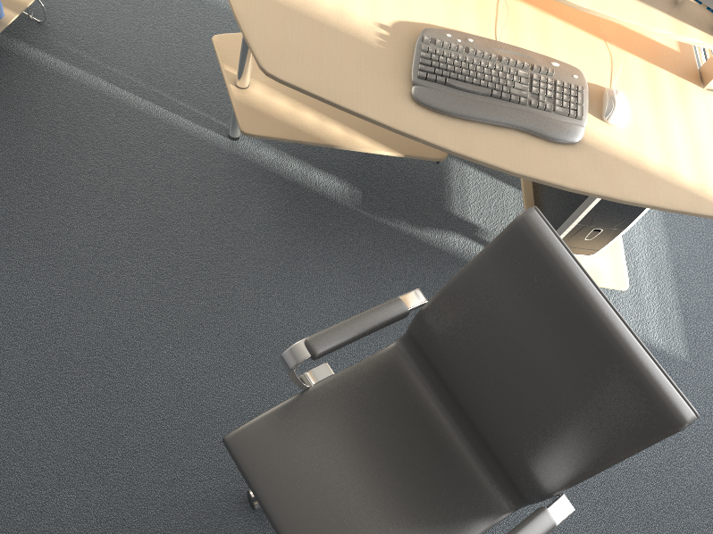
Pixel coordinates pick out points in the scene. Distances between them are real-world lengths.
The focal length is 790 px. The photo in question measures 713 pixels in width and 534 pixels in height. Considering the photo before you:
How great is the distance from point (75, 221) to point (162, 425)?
71 centimetres

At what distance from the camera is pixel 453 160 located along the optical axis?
289cm

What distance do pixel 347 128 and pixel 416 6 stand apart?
47cm

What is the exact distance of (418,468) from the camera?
182 cm

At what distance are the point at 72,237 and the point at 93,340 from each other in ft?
1.15

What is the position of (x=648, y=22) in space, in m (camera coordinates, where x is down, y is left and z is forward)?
(-0.63, -0.75, 2.09)

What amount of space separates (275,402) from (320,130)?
84 centimetres

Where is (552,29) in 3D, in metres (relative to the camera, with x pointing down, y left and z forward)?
(-0.65, -0.54, 2.23)

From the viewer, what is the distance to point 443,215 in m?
2.77

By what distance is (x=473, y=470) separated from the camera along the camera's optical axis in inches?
73.3

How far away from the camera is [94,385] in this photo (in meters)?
2.23

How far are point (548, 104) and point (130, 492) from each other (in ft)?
4.98

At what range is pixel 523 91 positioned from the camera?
2071 mm

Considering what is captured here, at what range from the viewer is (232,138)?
2.70 m

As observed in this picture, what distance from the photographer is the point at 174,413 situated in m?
2.25

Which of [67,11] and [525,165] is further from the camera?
[67,11]

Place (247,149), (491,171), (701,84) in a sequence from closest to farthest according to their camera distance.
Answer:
1. (701,84)
2. (247,149)
3. (491,171)

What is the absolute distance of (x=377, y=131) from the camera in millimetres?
2512

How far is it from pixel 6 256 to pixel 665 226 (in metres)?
2.28

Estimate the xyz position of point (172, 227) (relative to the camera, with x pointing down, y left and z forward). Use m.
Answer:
(-0.13, 0.59, 2.51)

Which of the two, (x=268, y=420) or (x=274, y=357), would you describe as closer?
(x=268, y=420)

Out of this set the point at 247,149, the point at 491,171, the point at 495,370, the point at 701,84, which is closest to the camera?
the point at 495,370

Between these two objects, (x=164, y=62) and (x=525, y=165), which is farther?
(x=164, y=62)
